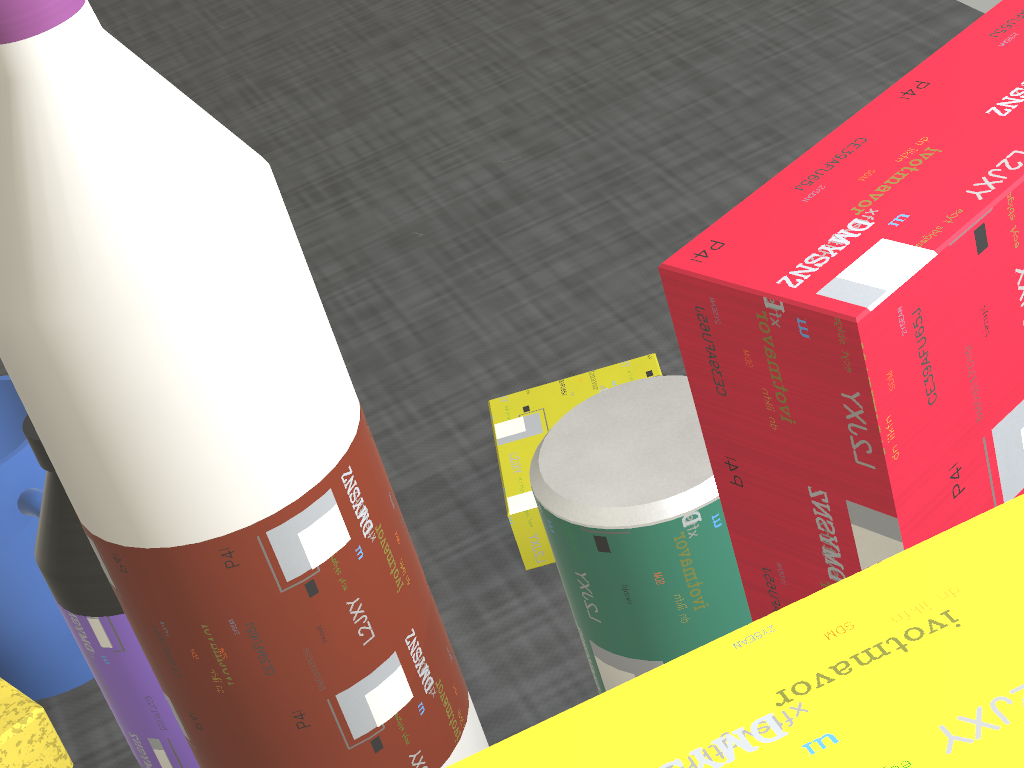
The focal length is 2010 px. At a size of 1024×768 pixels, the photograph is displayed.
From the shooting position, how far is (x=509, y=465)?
0.766m

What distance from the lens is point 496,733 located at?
27.05 inches

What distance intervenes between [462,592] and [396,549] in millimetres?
165

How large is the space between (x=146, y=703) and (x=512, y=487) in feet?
0.536

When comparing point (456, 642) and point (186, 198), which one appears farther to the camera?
point (456, 642)

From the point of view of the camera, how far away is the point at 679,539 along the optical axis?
0.589 metres

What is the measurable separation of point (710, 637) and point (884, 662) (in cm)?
35.4

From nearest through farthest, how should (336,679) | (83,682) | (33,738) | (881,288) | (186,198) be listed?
(881,288), (186,198), (336,679), (33,738), (83,682)

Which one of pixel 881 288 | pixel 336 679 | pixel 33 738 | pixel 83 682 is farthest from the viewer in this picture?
pixel 83 682

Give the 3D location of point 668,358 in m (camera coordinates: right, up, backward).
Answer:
(0.066, 0.011, -0.850)

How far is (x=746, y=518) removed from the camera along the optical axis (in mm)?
518

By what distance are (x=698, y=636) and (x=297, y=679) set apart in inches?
4.82

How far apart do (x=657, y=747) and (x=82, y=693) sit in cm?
54.7

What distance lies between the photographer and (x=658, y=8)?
115.3 cm

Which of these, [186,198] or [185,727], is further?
[185,727]

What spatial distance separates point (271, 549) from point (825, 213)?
0.597 feet

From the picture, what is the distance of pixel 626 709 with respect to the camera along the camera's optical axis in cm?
26.4

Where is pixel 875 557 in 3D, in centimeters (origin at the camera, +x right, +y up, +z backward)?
(8.8, -4.2, -48.6)

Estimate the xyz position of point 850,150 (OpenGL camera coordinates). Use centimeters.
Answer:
(8.5, 5.9, -50.4)

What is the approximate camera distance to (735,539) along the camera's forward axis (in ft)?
1.732

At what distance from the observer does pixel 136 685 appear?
664 mm

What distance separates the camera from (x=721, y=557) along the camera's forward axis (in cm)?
59.7
